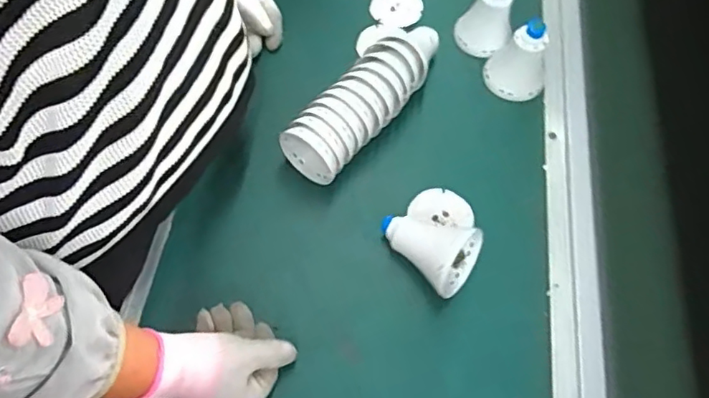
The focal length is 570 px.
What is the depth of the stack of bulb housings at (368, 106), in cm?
60.3
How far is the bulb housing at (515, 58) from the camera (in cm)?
61.0
